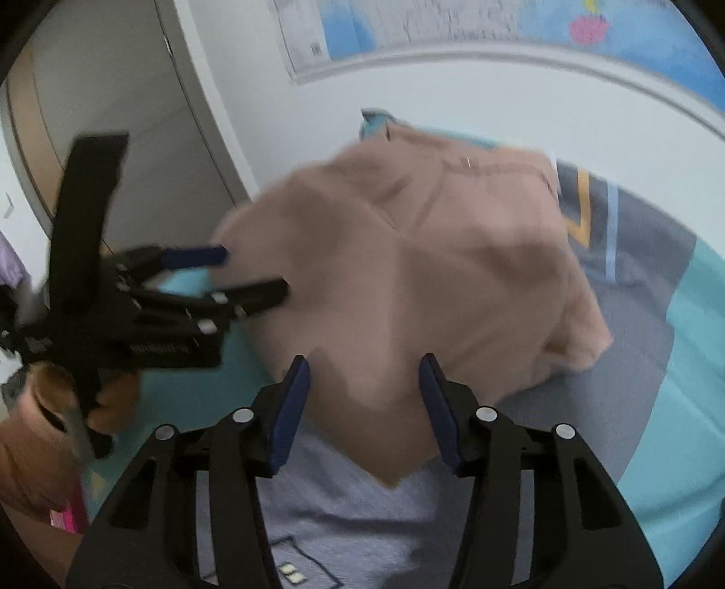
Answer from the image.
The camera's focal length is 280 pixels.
Given pixel <467, 210> and pixel <539, 244>, return the one closer to the camera.
Pixel <539, 244>.
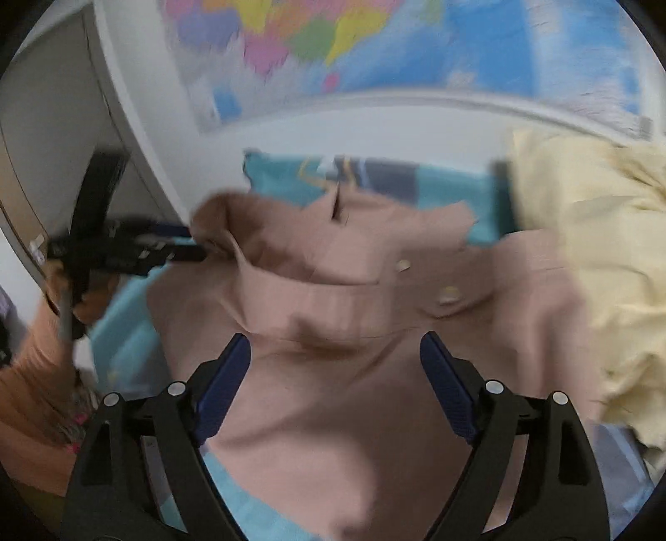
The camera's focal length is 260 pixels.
Given pixel <118, 203> and pixel <215, 394>, return the one closer to the camera.
Pixel <215, 394>.
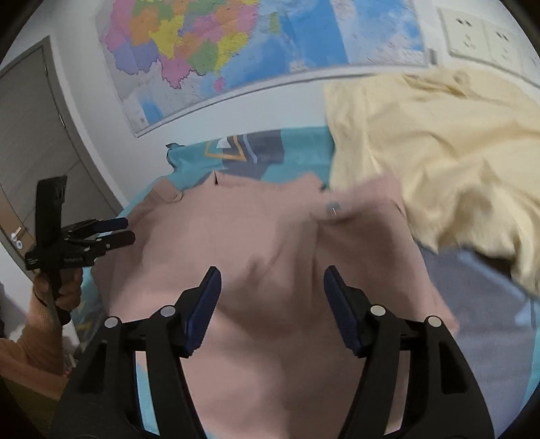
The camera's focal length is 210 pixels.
Given pixel <341, 298> and pixel <272, 196>, return the one closer to the camera.
Pixel <341, 298>.
